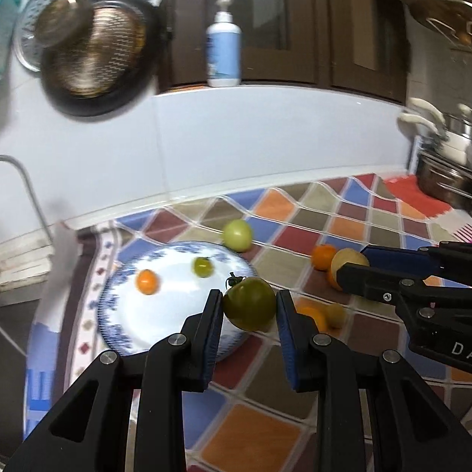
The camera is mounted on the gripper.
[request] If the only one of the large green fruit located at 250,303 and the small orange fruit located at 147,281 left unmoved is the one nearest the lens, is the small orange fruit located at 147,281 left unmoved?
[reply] no
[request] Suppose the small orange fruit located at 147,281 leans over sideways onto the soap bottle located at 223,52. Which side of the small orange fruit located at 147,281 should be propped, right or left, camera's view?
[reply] right
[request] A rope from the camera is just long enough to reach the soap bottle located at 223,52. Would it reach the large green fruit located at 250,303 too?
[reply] yes
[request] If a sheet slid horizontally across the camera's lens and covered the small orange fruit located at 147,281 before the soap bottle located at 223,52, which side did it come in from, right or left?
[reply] left
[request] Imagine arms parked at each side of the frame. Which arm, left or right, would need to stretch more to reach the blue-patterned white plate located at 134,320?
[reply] right
